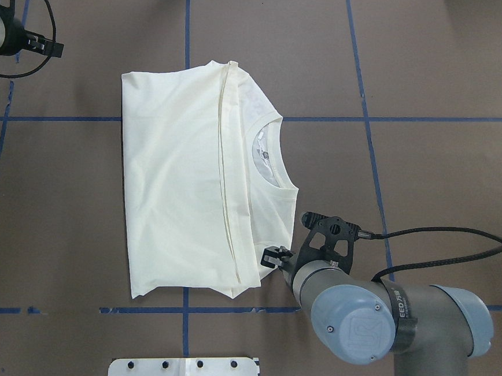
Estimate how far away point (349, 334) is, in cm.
41.9
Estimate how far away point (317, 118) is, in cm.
90.1
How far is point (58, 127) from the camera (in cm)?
89.1
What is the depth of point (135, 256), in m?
0.770
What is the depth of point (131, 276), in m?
0.770
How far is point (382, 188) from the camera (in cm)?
84.8
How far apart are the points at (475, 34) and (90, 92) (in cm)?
93.5
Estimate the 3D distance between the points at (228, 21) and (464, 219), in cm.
68.0
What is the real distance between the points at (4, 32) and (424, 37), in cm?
93.0
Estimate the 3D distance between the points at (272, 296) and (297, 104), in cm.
42.5
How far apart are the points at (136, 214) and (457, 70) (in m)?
0.815
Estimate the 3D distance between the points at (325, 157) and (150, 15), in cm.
54.2
